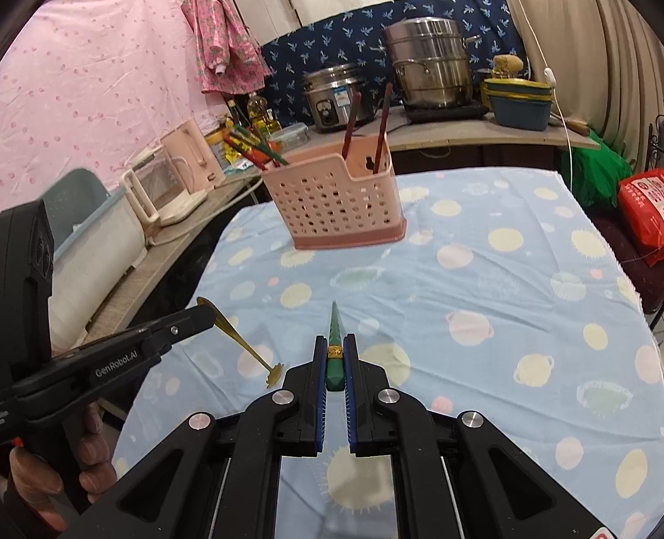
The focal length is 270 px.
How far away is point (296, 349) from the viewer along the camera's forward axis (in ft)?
0.954

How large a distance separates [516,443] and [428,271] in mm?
218

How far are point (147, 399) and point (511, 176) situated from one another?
0.738m

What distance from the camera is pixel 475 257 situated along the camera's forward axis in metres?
0.300

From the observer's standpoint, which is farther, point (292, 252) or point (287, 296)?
point (292, 252)

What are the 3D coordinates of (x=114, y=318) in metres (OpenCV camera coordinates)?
(-0.410, 0.088, 0.378)

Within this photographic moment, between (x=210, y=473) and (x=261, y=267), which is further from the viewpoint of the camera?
(x=261, y=267)

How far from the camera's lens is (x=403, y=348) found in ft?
0.814

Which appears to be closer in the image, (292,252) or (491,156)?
(292,252)

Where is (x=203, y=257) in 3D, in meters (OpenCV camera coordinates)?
(-0.370, -0.037, 0.719)

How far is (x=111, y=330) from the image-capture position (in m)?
0.351

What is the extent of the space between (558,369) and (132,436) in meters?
0.515

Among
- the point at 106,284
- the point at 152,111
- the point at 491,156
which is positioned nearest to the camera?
the point at 106,284

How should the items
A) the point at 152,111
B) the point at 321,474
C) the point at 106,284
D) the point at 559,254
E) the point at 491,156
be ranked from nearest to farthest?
the point at 321,474 → the point at 559,254 → the point at 106,284 → the point at 491,156 → the point at 152,111

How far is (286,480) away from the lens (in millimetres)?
179

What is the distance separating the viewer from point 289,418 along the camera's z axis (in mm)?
70

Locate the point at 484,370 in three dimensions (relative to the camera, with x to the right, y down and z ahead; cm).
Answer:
(13.5, 8.9, 19.9)

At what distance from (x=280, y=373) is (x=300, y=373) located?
0.199m

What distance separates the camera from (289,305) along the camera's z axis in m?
0.349

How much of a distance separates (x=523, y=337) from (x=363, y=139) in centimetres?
31.3

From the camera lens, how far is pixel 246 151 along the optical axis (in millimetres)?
336

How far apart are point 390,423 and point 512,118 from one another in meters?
0.836

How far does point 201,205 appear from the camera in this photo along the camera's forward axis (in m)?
0.672
